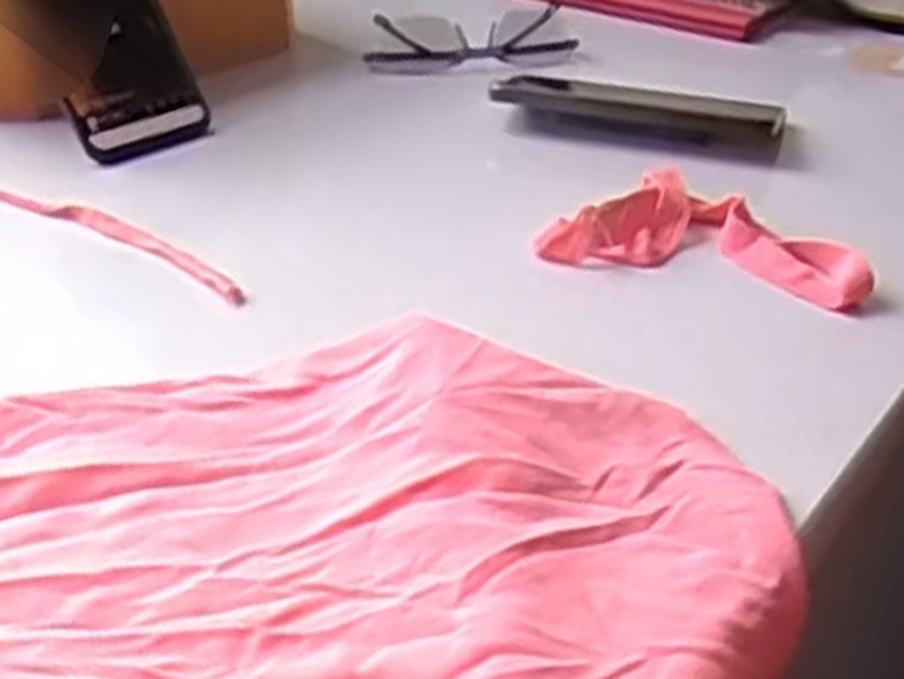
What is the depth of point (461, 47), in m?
0.79
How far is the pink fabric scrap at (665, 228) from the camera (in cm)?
58.2
